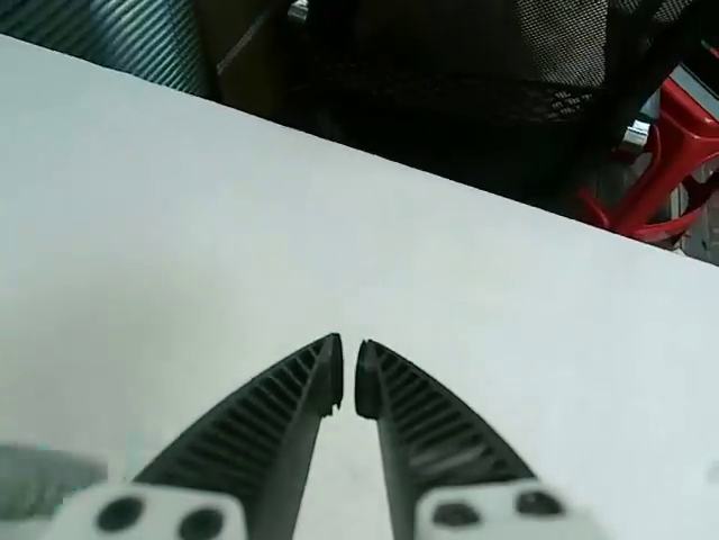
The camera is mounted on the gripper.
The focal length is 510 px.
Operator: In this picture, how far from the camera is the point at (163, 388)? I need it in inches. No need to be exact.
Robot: 13 inches
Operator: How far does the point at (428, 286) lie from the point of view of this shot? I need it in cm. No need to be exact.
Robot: 38 centimetres
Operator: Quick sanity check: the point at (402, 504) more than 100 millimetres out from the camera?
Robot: No
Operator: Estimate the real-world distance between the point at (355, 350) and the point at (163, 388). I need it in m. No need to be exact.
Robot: 0.12 metres
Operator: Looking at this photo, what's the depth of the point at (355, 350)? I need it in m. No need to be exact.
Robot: 0.35 metres
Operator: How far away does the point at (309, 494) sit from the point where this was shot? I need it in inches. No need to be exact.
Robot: 12 inches
